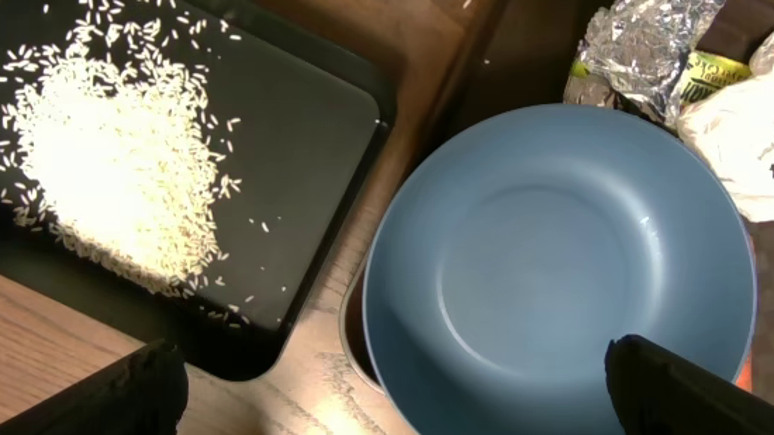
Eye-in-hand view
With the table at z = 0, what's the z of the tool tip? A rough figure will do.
The drop is 186 mm.

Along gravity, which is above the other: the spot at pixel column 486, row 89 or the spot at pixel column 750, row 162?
The spot at pixel column 750, row 162 is higher.

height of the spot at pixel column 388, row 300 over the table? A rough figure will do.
It's 30 mm up.

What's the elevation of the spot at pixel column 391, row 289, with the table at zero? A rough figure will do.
It's 28 mm up.

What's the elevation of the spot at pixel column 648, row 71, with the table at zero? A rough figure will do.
Its height is 32 mm.

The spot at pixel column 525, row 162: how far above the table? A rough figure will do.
Its height is 17 mm.

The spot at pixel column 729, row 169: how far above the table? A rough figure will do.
It's 37 mm up.

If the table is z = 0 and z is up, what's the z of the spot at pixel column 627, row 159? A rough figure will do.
Its height is 30 mm.

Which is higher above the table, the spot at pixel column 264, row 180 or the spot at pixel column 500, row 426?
The spot at pixel column 500, row 426 is higher.

